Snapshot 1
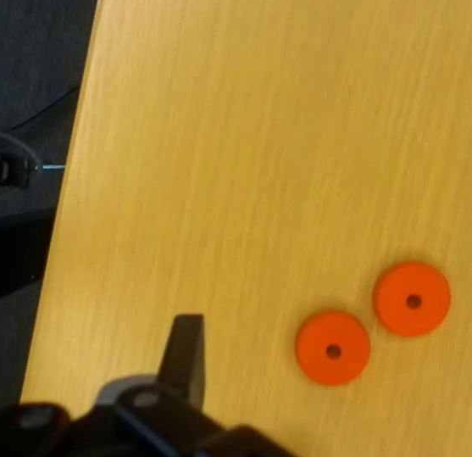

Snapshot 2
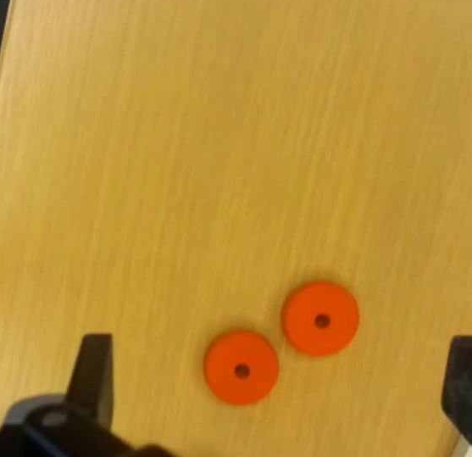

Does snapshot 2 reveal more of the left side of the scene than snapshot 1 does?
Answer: no
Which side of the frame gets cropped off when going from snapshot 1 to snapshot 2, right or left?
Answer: left
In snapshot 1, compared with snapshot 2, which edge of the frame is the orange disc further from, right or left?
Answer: left
